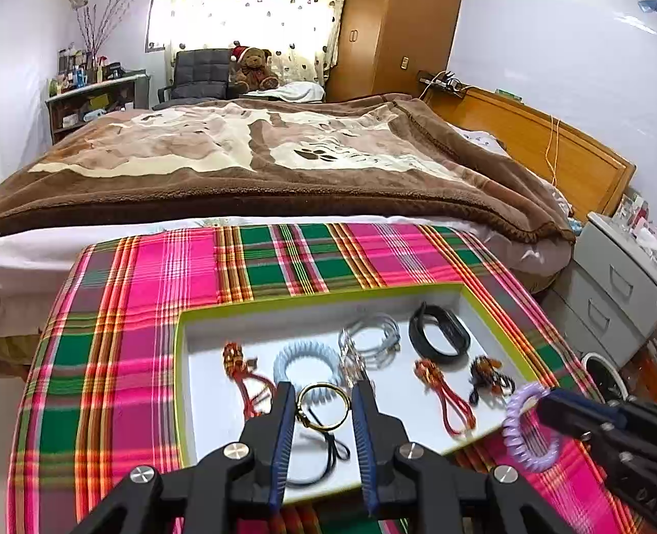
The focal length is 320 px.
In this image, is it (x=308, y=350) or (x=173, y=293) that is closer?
(x=308, y=350)

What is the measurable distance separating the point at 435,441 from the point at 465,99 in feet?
6.420

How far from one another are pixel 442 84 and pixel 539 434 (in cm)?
200.0

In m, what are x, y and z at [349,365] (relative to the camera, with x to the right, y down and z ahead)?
(0.016, 0.074, 0.229)

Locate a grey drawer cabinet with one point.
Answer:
(618,285)

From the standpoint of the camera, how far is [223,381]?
212mm

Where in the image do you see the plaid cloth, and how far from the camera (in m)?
(122,357), 0.210 m

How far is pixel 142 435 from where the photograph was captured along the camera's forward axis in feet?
0.537

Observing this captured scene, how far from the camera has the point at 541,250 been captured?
72.2 cm

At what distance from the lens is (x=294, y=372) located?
0.751ft

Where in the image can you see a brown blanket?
(250, 162)

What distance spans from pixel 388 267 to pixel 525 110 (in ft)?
4.943

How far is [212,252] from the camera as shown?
336 mm

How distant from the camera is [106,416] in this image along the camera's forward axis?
0.545 ft

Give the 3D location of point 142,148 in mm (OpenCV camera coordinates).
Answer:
(-527, -363, 752)

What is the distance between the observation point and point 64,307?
0.231 m

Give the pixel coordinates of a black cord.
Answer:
(329,438)

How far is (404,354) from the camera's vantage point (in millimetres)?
261

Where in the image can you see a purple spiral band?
(529, 428)

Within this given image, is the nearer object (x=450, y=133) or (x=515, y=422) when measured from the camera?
(x=515, y=422)

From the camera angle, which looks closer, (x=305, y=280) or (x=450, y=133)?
(x=305, y=280)

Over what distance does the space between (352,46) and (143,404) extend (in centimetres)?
246.7
